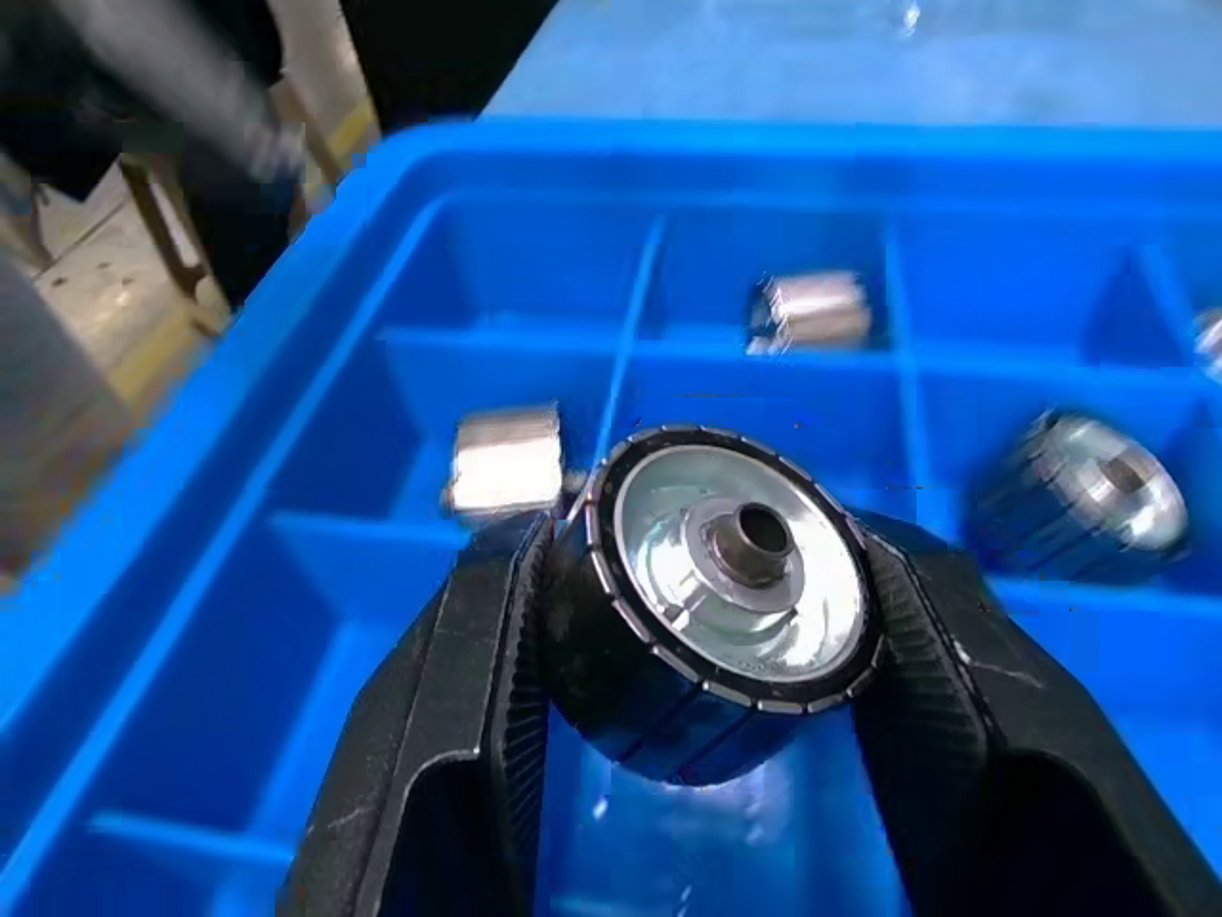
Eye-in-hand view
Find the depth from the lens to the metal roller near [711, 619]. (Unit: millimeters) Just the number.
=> 74
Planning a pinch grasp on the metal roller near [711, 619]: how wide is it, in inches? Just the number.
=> 1.6
